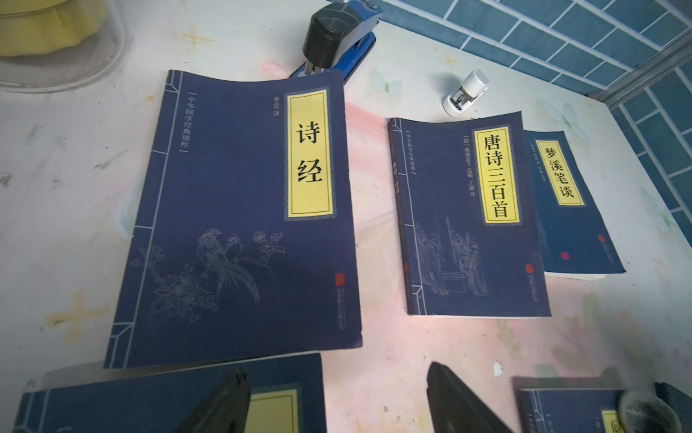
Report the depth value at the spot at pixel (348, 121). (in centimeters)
23.2 cm
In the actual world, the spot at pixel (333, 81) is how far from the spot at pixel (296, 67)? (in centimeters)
7.9 cm
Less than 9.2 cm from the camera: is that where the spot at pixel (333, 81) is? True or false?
False
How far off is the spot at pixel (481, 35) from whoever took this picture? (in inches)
15.0 in
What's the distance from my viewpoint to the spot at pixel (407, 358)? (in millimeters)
173 mm
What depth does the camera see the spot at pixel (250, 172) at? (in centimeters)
16.4 cm
